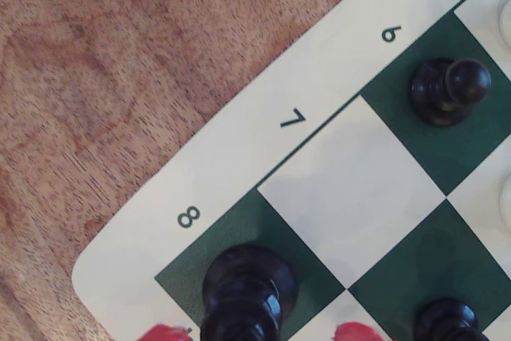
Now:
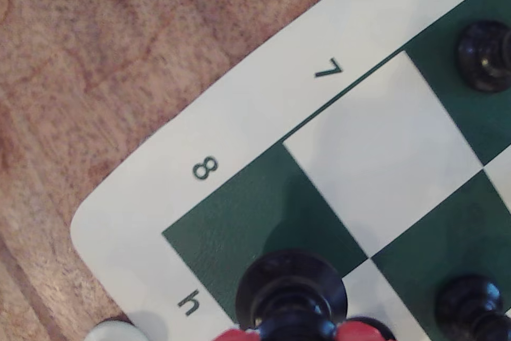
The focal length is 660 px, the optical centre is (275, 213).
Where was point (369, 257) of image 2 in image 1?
[346, 288]
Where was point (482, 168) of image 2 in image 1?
[445, 197]
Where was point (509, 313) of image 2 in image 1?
[485, 331]
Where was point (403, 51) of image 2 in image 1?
[359, 96]
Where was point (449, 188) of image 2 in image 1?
[414, 219]
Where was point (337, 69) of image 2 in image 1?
[300, 118]
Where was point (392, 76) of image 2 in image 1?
[352, 120]
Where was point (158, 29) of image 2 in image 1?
[137, 94]
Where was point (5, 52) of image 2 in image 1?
[2, 121]
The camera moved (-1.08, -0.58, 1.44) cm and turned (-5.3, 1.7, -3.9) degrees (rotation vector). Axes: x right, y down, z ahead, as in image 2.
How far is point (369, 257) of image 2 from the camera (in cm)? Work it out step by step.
Same point in image 1: (346, 288)
Lens distortion: small
With the camera's turn undone = (346, 288) rotated by (5.3, -1.7, 3.9) degrees = (323, 230)
Shift in x = 323 − 369 = -46 px
Pixels from centre = 323 − 275 = 48 px
Depth = (focal length × move right − pixels from centre × move ahead) ÷ shift = (660 × (-1.08) − 48 × 1.44) ÷ (-46) = (-712.8 − 69.12) ÷ (-46) = -781.92 ÷ (-46) = 17.0 cm
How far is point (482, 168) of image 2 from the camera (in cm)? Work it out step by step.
Same point in image 1: (445, 197)
Lens distortion: too large to triangulate
Depth ≈ 15.8 cm
